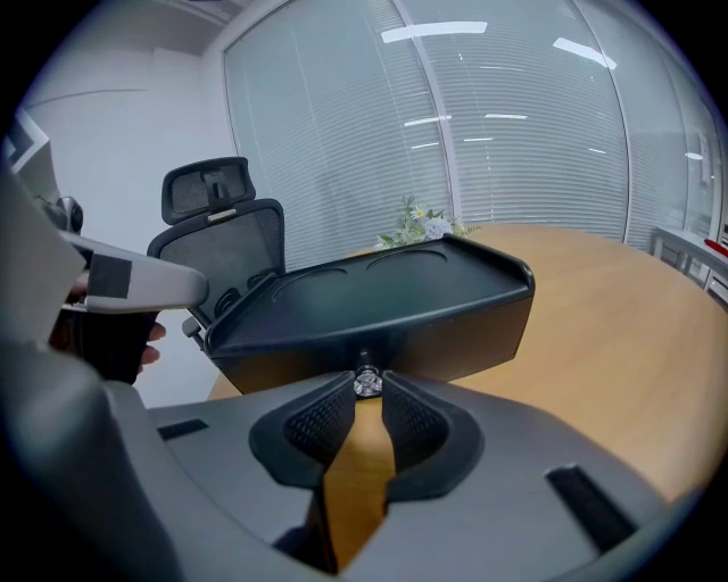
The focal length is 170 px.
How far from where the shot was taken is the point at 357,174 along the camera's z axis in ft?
2.14

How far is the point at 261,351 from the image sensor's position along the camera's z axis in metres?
0.10

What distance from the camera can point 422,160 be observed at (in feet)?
1.84

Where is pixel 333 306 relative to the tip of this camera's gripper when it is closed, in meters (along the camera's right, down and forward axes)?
(-0.016, -0.041, 0.014)

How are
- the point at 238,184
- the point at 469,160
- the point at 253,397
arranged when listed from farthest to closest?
the point at 469,160 > the point at 238,184 > the point at 253,397

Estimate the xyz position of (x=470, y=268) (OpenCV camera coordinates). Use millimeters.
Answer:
(80, -16, 121)

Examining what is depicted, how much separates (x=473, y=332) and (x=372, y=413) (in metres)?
0.10

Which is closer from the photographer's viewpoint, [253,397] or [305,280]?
[253,397]

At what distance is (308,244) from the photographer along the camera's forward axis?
87.6cm

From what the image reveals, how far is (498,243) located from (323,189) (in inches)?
28.57

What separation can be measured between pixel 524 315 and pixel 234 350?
19.6 centimetres

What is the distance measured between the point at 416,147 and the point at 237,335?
2.578 ft

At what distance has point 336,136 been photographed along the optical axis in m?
0.59

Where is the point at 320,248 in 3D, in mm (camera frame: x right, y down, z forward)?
(-240, -217, 868)

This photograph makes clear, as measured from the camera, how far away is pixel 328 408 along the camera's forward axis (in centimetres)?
7.7

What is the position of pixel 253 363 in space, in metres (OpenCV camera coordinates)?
(-0.077, 0.050, 0.100)

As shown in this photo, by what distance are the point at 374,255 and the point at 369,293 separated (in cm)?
8.8

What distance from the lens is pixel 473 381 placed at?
10.5 cm

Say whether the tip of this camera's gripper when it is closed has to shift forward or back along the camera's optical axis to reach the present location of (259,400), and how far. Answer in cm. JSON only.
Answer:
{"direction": "back", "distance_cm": 4.6}

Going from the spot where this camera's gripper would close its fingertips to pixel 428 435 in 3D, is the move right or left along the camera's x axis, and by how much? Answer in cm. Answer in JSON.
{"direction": "right", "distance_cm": 3.5}

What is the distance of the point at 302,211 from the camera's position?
2.615ft

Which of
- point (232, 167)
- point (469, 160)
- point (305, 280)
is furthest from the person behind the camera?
point (469, 160)

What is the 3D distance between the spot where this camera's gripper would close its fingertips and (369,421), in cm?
5.0

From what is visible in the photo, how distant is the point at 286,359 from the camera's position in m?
0.10

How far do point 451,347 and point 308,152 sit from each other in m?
0.92

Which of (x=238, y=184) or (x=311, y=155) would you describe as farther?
(x=311, y=155)

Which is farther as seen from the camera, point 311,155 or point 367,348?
point 311,155
